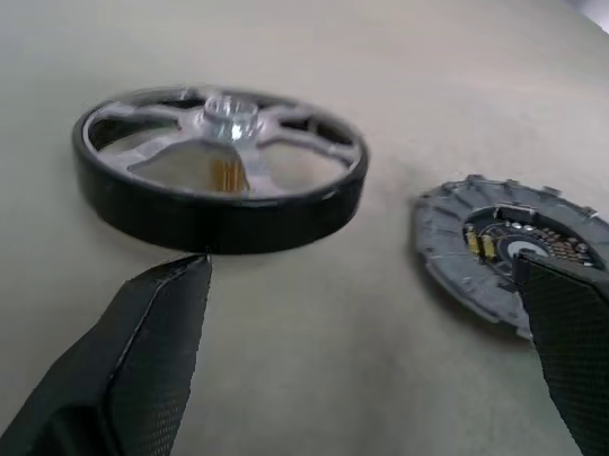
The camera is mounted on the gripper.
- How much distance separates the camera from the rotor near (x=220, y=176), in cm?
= 12.5
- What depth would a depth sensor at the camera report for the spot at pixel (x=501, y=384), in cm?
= 12.1
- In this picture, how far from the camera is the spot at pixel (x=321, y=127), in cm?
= 14.8
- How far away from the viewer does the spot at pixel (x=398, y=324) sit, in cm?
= 12.3
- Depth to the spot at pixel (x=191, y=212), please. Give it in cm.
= 10.2
